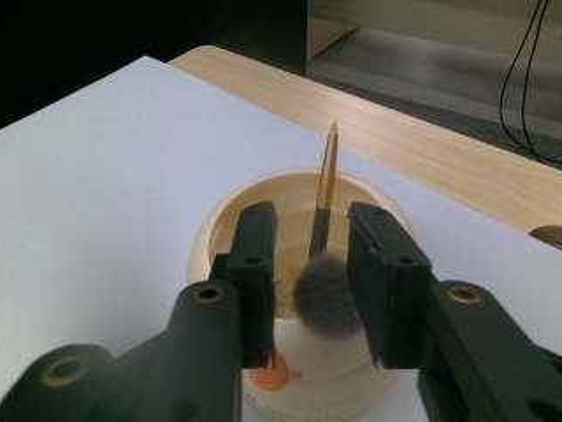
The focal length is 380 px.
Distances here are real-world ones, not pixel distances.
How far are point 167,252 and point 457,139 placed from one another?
288 mm

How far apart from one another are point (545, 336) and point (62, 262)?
1.099ft

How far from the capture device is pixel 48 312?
27.0 centimetres

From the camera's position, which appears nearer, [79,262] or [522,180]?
[79,262]

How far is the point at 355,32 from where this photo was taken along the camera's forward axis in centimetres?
199.1

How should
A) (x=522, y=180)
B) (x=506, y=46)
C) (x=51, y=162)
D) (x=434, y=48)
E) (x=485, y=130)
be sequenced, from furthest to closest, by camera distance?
(x=434, y=48)
(x=485, y=130)
(x=506, y=46)
(x=51, y=162)
(x=522, y=180)

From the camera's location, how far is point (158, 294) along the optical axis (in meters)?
0.269

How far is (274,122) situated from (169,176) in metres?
0.120

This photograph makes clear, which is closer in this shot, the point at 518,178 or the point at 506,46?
the point at 518,178

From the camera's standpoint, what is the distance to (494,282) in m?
0.242

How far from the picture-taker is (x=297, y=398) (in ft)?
0.522

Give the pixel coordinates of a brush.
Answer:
(327, 264)

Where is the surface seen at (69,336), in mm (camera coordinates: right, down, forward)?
(-142, 85, 254)

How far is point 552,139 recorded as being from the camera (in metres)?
1.309

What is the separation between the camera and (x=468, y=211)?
28.3cm

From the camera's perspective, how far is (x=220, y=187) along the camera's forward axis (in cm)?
33.6

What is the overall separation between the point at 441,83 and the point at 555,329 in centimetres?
154.9

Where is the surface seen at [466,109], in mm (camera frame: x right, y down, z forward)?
(696, -380, 1429)
